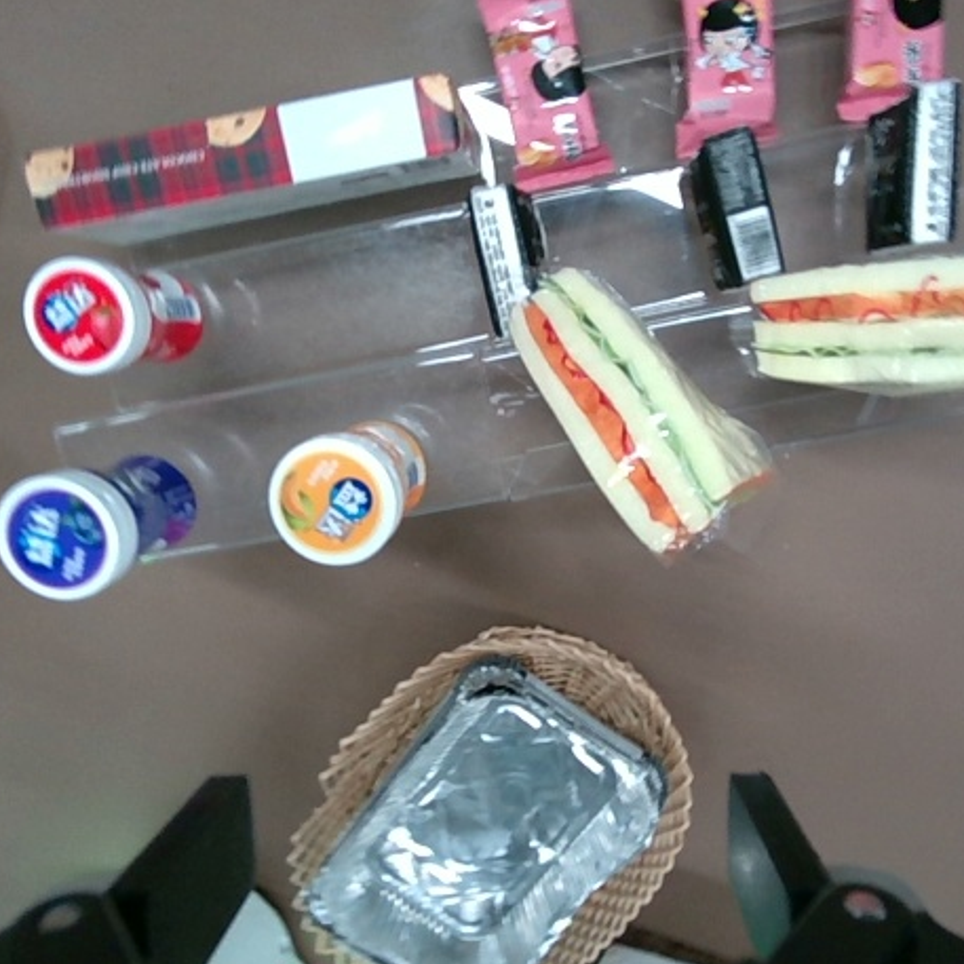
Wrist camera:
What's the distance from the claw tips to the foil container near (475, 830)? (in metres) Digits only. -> 0.44
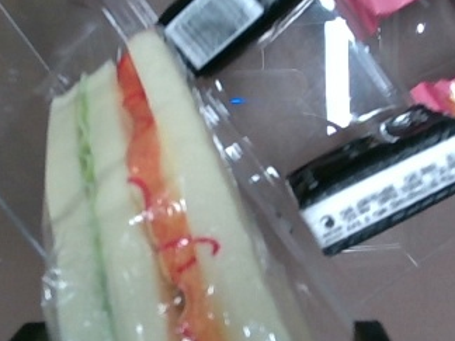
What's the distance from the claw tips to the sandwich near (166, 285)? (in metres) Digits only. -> 0.04
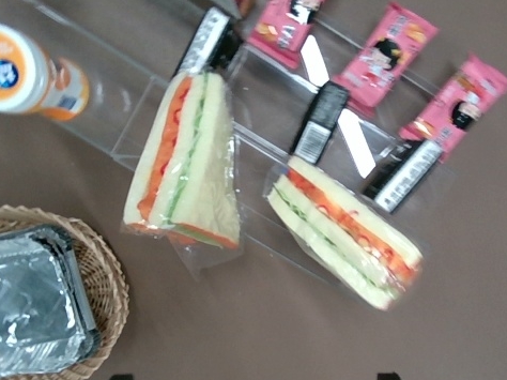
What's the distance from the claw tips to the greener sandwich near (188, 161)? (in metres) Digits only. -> 0.18
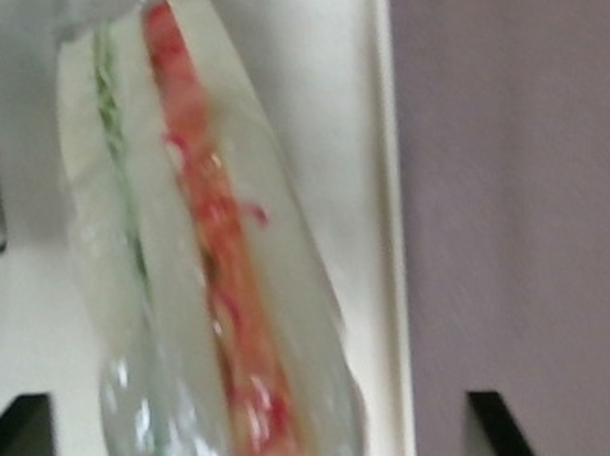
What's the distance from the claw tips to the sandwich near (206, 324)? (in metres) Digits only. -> 0.03
